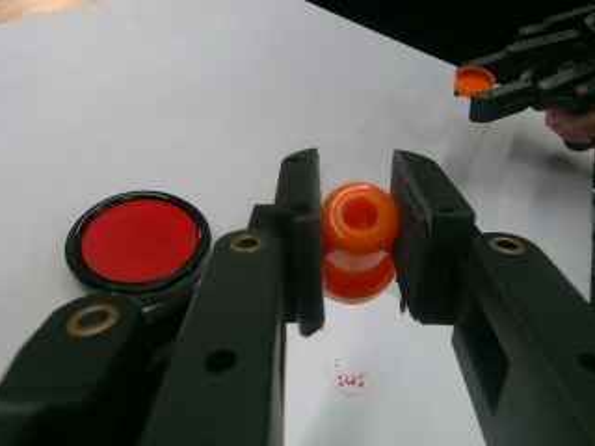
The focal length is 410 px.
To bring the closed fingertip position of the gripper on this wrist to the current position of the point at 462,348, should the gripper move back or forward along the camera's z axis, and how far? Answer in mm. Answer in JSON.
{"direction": "back", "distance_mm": 30}

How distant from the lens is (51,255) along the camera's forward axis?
0.212m

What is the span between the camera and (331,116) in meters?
0.343

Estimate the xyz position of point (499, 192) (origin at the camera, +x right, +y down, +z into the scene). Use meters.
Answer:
(0.162, -0.025, 0.312)

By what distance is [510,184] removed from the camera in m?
0.322

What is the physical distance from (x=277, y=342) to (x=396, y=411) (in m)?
0.157

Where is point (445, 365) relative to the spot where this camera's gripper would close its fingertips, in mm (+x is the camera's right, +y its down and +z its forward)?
(64, 79, 97)

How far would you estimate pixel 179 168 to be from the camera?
27.0 centimetres

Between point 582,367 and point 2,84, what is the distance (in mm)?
366

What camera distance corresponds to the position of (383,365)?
0.653 ft

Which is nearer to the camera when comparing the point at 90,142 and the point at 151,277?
the point at 151,277

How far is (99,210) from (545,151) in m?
0.378

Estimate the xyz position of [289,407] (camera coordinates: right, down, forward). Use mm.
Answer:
(-3, 82, 179)

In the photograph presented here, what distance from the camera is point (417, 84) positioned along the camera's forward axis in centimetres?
41.2

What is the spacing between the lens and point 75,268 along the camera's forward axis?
0.639 feet

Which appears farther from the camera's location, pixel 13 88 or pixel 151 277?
pixel 13 88

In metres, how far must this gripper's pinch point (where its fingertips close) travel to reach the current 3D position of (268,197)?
0.161

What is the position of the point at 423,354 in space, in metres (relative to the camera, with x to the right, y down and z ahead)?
(0.066, 0.069, 0.207)

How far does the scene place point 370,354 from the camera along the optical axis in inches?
7.95

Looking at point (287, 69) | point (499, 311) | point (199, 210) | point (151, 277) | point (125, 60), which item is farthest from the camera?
point (287, 69)

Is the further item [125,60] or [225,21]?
[225,21]

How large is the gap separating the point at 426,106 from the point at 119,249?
30.5cm

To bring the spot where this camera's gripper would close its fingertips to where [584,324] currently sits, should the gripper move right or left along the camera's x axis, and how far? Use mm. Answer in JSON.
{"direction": "right", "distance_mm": 26}

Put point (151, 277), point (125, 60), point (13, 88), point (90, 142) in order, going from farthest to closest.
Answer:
point (125, 60) > point (13, 88) > point (90, 142) > point (151, 277)

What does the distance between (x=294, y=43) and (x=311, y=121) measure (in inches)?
5.51

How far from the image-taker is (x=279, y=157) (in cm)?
29.5

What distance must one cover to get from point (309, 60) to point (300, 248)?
1.209 feet
